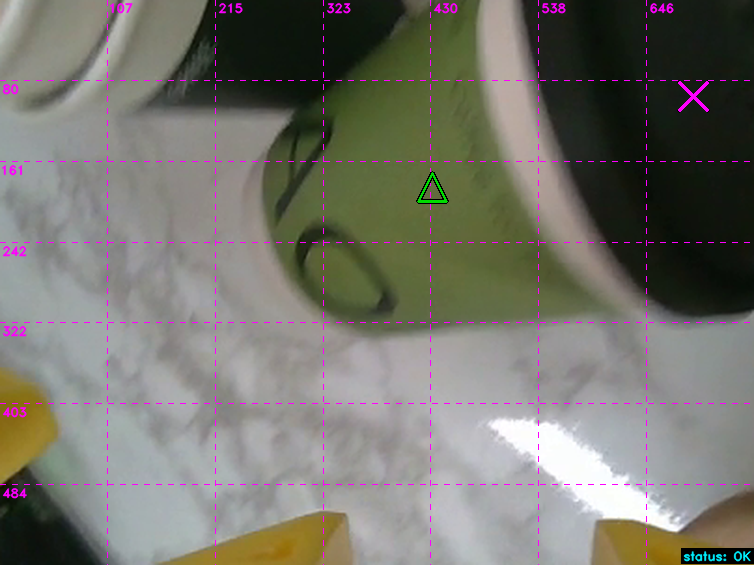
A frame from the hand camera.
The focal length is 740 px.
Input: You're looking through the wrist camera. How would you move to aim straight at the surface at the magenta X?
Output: 1.3 inches right / 2.0 inches up
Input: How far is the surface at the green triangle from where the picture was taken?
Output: about 5.3 inches
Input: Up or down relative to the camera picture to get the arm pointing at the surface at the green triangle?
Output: up
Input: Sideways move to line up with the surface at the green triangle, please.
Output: 0.3 inches left
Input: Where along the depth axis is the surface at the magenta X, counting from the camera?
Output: about 4.3 inches
